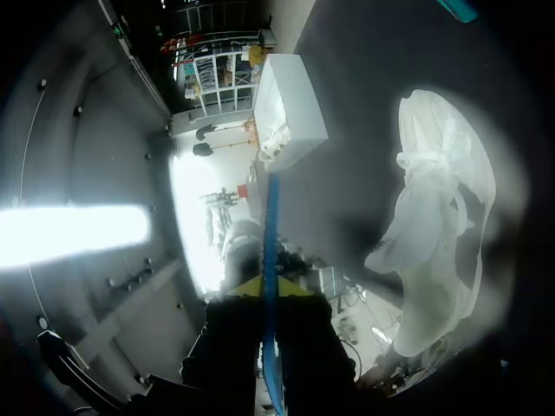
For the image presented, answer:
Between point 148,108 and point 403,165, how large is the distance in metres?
4.823

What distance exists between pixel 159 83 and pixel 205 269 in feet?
16.884

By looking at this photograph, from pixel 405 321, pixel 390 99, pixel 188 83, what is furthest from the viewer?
pixel 188 83

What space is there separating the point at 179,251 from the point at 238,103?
14.228 feet

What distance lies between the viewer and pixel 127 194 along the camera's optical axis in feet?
8.509

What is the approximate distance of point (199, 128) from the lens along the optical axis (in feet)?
14.499

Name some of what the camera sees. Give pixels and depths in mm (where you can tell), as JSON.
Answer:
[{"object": "white shoe", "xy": [438, 225]}, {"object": "white shoebox", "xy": [290, 113], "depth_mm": 382}]

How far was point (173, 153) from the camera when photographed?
4.296 metres

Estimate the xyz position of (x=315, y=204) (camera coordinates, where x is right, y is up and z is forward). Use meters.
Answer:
(0.140, 0.020, 0.577)

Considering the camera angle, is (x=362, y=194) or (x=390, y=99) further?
(x=362, y=194)

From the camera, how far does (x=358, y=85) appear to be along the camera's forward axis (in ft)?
0.805

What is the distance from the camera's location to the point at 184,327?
145.74 inches

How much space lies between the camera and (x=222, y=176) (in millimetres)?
4554

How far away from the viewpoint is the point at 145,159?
10.694ft

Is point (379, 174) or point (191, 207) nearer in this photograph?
point (379, 174)

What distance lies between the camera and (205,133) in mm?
4499

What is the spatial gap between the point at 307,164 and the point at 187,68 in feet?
11.293

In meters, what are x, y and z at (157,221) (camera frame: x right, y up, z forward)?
(-2.740, -0.270, 3.799)
